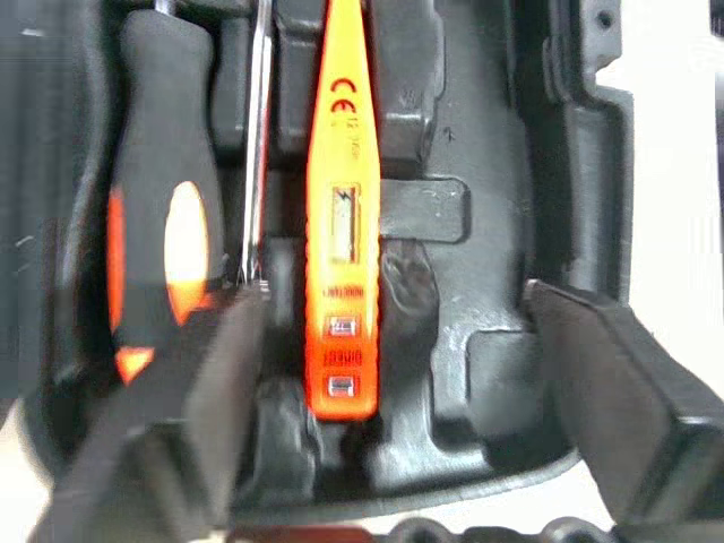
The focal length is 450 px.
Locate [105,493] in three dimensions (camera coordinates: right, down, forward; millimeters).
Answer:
(-40, 35, 69)

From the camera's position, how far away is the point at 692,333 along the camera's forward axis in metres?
0.156

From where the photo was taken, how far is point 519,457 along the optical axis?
116 mm

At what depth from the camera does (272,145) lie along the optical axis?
0.365 feet

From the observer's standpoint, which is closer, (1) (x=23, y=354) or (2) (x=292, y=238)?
(1) (x=23, y=354)

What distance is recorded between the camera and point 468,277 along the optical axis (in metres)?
0.130

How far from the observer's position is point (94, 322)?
9.7 cm

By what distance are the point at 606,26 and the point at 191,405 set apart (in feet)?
0.460

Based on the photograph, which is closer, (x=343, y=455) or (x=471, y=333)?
(x=343, y=455)

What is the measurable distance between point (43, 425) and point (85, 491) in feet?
0.086

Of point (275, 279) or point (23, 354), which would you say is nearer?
point (23, 354)

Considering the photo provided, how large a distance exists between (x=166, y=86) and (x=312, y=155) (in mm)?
36

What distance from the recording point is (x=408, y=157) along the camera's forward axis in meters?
0.116

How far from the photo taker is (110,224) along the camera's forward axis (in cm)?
9.8

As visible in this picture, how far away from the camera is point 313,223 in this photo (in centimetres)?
10.5

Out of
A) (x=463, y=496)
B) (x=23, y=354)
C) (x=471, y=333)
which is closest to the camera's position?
(x=23, y=354)

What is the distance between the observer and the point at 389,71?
112 mm

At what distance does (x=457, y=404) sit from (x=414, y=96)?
8.3 cm

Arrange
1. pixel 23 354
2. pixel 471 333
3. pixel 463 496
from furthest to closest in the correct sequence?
pixel 471 333 → pixel 463 496 → pixel 23 354

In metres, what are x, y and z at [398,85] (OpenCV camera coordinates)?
(0.009, -0.047, 0.112)

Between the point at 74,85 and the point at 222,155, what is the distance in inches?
1.29

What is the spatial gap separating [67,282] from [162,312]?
0.066 feet

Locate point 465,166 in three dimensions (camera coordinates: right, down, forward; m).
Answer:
(0.030, -0.031, 0.131)
